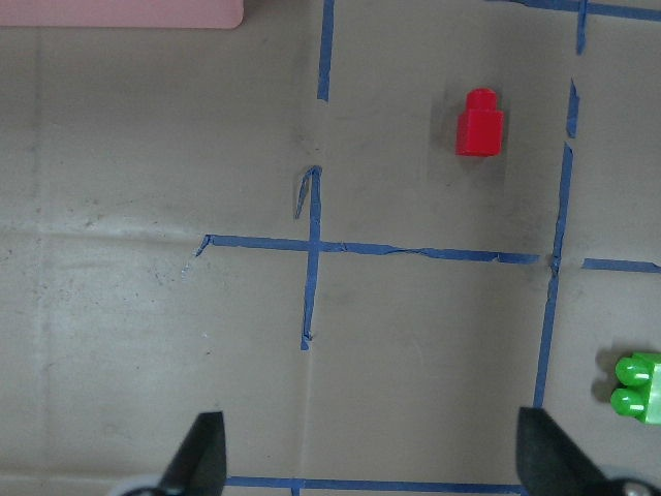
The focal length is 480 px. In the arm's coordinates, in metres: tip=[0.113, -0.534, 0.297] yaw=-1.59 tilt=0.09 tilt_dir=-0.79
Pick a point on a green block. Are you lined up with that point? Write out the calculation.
Green block: pixel (636, 400)
Going straight down, the gripper lands at: (326, 294)
Offset right in the picture: about 0.298 m
Offset up in the picture: about -0.109 m
Picture right, in the arm's axes = (cos(yaw), sin(yaw)) = (cos(-1.59), sin(-1.59)) = (-0.019, -1.000)
Picture up, in the arm's axes = (-sin(yaw), cos(yaw)) = (1.000, -0.019)
Move = offset right * picture right + offset up * picture up = 0.298 * (-0.019, -1.000) + (-0.109) * (1.000, -0.019) = (-0.115, -0.296) m
Goal = tip + move = (0.113, -0.534) + (-0.115, -0.296) = (-0.002, -0.830) m
Length of the move = sqrt((-0.115)^2 + (-0.296)^2) = 0.318 m
Lined up (within 0.02 m)? 0.318 >= 0.02, so no
